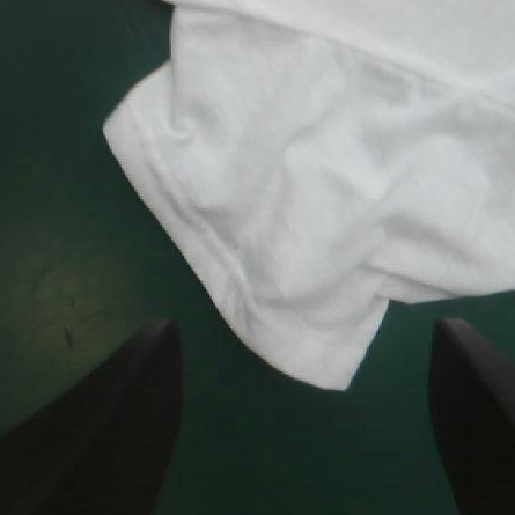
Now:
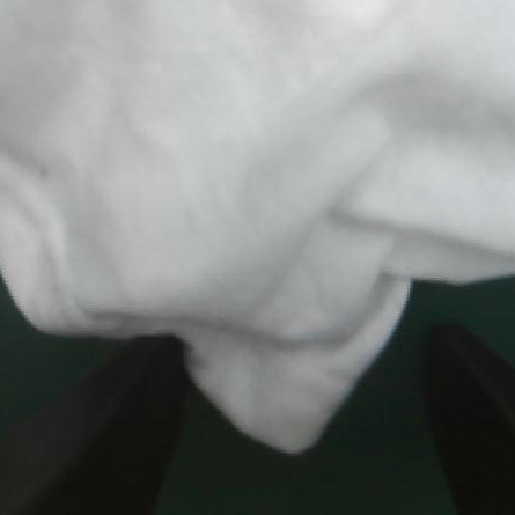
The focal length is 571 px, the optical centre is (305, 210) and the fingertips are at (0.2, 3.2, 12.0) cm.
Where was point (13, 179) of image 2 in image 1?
[221, 249]
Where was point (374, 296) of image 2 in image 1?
[372, 305]
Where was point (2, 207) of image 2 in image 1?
[213, 261]
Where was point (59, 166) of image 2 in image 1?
[244, 244]
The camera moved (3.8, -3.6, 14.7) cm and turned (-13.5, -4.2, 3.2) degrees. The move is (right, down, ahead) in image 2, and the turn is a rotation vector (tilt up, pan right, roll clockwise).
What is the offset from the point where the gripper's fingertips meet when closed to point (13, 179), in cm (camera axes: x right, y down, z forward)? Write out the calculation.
Same point in image 1: (221, 249)
Lens distortion: small
Corrected for the turn = (221, 249) rotated by (13.5, 4.2, -3.2) degrees = (261, 117)
Shift in x = 261 − 13 = 248 px
Pixels from centre = 261 − 305 = -44 px
Depth = (focal length × move right − pixels from centre × move ahead) ÷ shift = (571 × 3.8 − (-44) × 14.7) ÷ 248 = (2169.8 − (-646.8)) ÷ 248 = 2816.6 ÷ 248 = 11.4 cm
Right of the camera = (x − centre x) × depth ÷ focal length = (13 − 305) × 11.4 ÷ 571 = -5.8 cm
Down from the camera = (y − centre y) × depth ÷ focal length = (179 − 210) × 11.4 ÷ 571 = -0.6 cm
From the fingertips = (right, down, depth) − fingertips = (-5.8, -0.6, 11.4) − (0.2, 3.2, 12.0) = (-6.0, -3.8, -0.6) cm
Would closing now pinch that exact spot? no
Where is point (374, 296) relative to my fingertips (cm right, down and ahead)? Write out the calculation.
Same point in image 1: (372, 305)
Lens distortion: small
Corrected for the turn = (372, 305) rotated by (13.5, 4.2, -3.2) degrees = (416, 165)
Shift in y = 165 − 296 = -131 px
Pixels from centre = 165 − 210 = -45 px
Depth = (focal length × move down − pixels from centre × move ahead) ÷ shift = (571 × (-3.6) − (-45) × 14.7) ÷ (-131) = (-2055.6 − (-661.5)) ÷ (-131) = -1394.1 ÷ (-131) = 10.6 cm
Right of the camera = (x − centre x) × depth ÷ focal length = (374 − 305) × 10.6 ÷ 571 = 1.3 cm
Down from the camera = (y − centre y) × depth ÷ focal length = (296 − 210) × 10.6 ÷ 571 = 1.6 cm
From the fingertips = (right, down, depth) − fingertips = (1.3, 1.6, 10.6) − (0.2, 3.2, 12.0) = (1.1, -1.6, -1.4) cm
Would closing now pinch that exact spot? no
